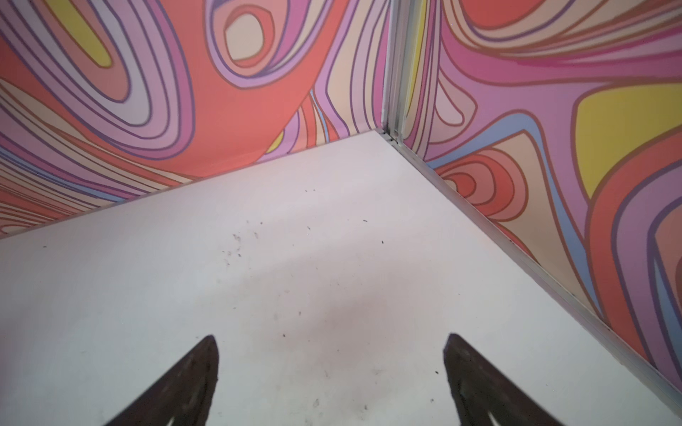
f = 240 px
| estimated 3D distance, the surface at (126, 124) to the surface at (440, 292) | 49.9 cm |
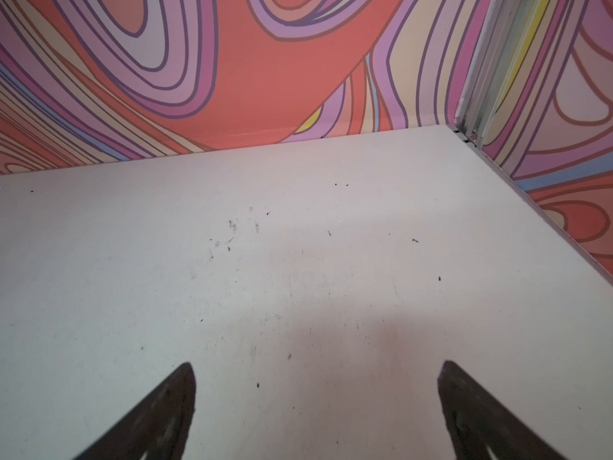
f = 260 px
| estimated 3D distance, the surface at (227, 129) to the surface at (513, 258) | 38.6 cm |
